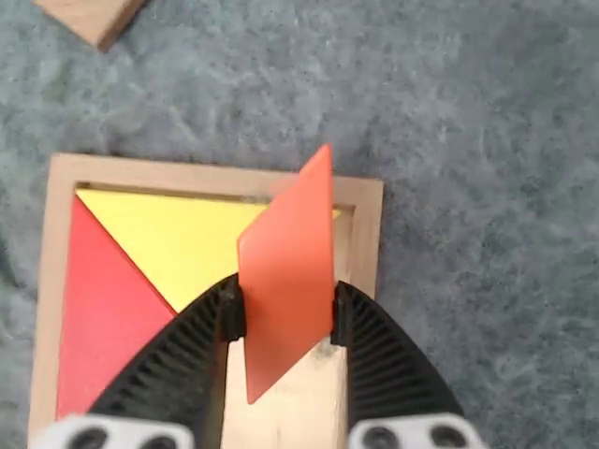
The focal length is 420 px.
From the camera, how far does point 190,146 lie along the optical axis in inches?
6.47

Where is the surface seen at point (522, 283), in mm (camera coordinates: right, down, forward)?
(87, 25, 164)

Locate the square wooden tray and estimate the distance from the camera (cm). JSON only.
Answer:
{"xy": [216, 171], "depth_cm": 16.1}

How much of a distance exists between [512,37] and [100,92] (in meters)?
0.159

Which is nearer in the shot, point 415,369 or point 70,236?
point 415,369

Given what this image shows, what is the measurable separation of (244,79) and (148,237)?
7.0 cm

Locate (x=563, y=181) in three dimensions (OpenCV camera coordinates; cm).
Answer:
(10.3, -1.4, 16.3)

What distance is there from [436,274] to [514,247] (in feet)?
0.103

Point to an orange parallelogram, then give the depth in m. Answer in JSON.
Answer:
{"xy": [291, 253], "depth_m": 0.118}

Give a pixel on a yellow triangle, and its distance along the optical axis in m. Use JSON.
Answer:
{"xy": [179, 235], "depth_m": 0.157}

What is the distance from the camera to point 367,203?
0.156m

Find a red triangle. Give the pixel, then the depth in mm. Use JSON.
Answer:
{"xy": [104, 310], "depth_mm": 157}

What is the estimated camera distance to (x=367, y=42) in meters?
0.164

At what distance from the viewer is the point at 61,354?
0.158 metres

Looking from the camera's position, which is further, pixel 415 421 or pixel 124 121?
pixel 124 121

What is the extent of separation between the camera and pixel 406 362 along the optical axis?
93 mm

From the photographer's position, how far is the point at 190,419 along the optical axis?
0.077 m

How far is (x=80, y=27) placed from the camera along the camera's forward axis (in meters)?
0.160

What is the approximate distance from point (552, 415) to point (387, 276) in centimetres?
8.2

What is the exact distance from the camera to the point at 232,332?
0.114 m
